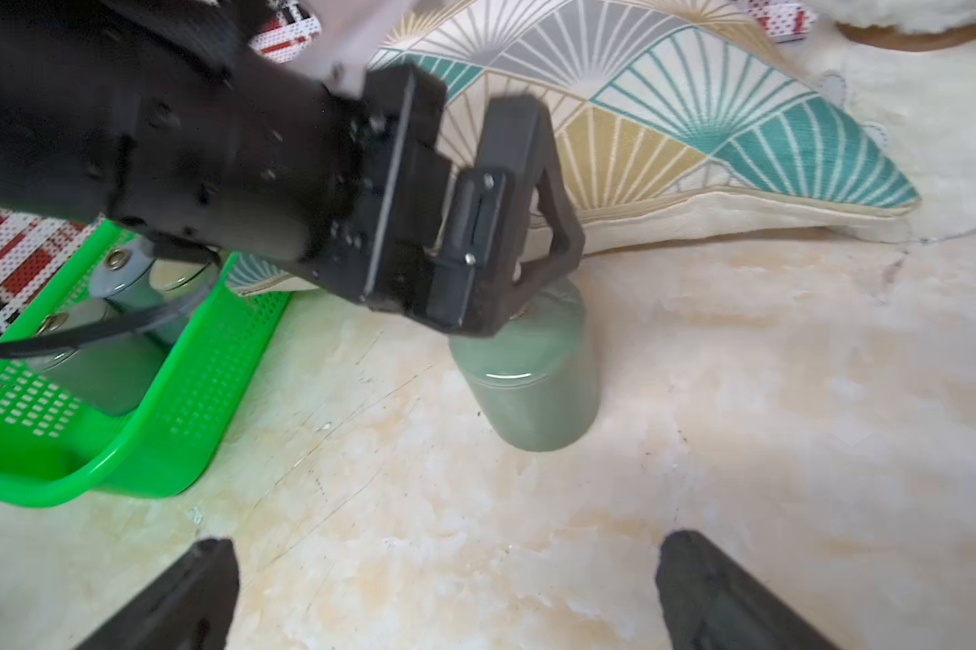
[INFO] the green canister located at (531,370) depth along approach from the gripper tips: 5.3in
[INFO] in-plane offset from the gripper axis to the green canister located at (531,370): right: 1.8in, then down: 1.7in
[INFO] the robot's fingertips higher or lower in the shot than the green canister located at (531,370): lower
